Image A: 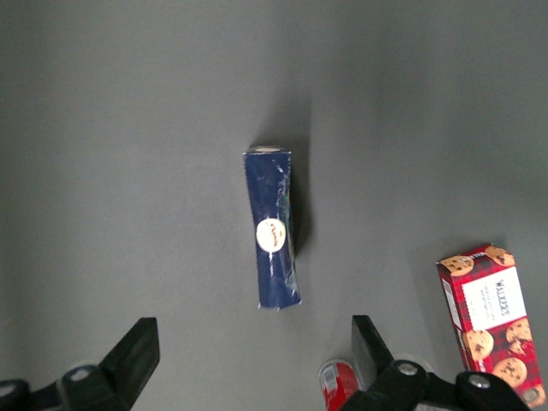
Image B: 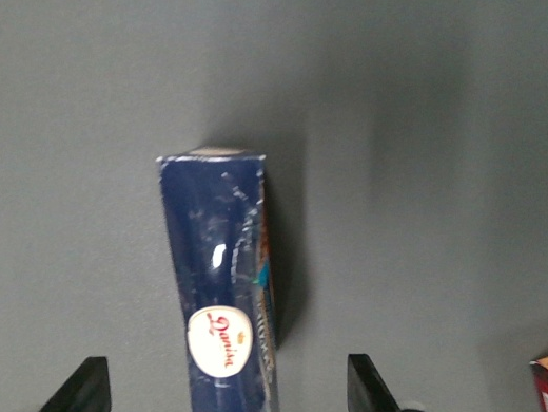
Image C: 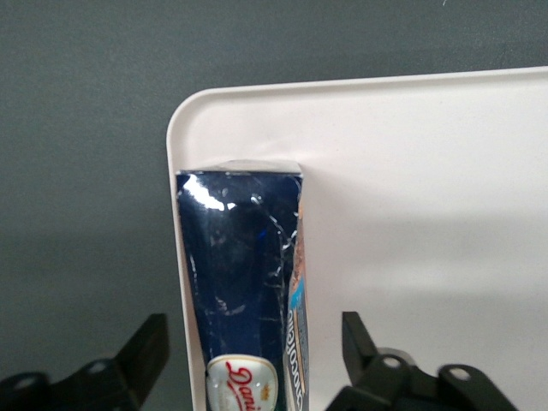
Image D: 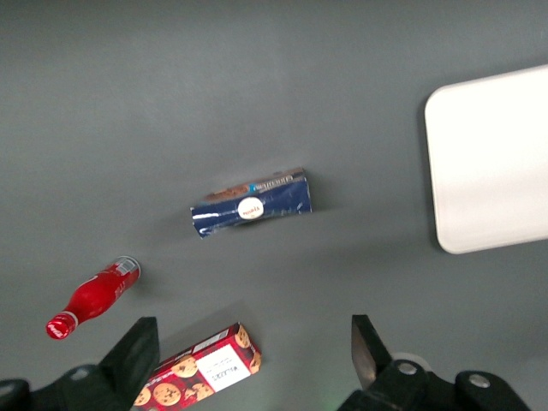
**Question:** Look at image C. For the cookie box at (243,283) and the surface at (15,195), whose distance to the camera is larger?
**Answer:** The farther one is the surface at (15,195).

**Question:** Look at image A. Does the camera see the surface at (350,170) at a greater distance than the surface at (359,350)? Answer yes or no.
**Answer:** yes

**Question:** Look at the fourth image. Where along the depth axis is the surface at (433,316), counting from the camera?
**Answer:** 0.539 meters.

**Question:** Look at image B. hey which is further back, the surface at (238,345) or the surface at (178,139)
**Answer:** The farther one is the surface at (178,139).

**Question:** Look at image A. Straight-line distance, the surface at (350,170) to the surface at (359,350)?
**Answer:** About 0.249 meters apart.

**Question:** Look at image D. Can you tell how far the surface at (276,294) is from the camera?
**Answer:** The camera is 0.518 meters from the surface at (276,294).

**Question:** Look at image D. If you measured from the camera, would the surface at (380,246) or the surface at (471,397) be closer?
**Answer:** It looks like the surface at (471,397) is nearer.

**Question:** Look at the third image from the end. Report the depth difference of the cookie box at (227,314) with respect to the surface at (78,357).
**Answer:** Around -0.101 meters, I think.

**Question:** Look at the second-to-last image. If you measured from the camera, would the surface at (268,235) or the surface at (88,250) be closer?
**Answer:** That would be the surface at (268,235).

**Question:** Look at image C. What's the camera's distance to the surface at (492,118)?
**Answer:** Approximately 0.173 meters.

